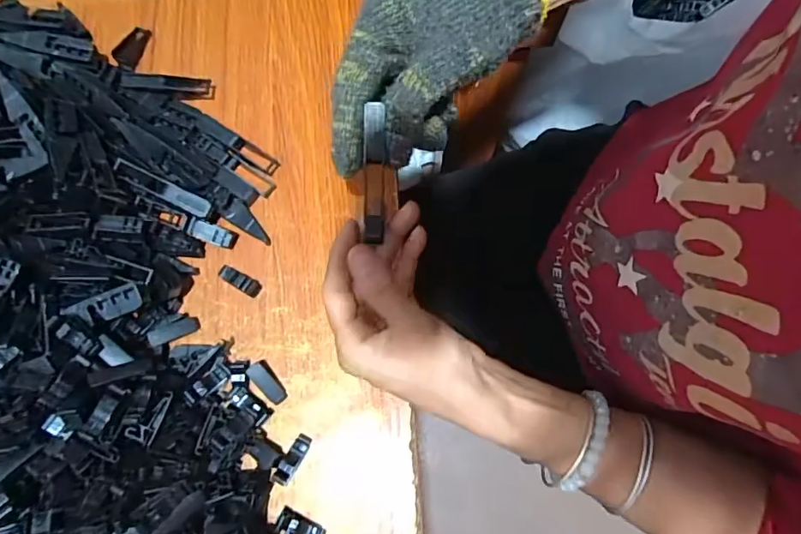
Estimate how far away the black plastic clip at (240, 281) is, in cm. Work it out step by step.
Opposite edges: (220, 268), (260, 292)
Actual size ≈ 3.2 cm
Size in the image = sqrt((260 - 220)^2 + (292 - 268)^2) = 47 px
Focal length ≈ 480 px
Depth = focal length * actual size / size in the image = 480 * 3.2 / 47 = 32.7 cm
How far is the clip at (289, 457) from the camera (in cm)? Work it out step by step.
Opposite edges: (306, 435), (276, 483)
Actual size ≈ 3.5 cm
Size in the image = sqrt((306 - 276)^2 + (483 - 435)^2) = 57 px
Depth = focal length * actual size / size in the image = 480 * 3.5 / 57 = 29.5 cm
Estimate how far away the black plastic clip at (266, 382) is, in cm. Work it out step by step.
Opposite edges: (251, 363), (281, 402)
Actual size ≈ 3.2 cm
Size in the image = sqrt((281 - 251)^2 + (402 - 363)^2) = 49 px
Depth = focal length * actual size / size in the image = 480 * 3.2 / 49 = 31.3 cm
